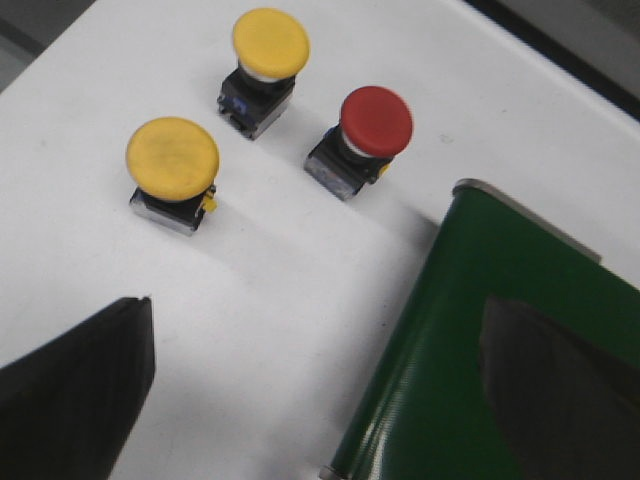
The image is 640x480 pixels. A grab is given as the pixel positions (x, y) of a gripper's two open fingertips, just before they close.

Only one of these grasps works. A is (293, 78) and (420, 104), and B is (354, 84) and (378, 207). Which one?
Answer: B

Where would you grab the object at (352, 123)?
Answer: [[315, 109], [402, 178]]

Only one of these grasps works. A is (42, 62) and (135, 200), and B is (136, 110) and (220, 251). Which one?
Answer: B

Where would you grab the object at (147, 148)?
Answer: [[104, 182], [238, 178]]

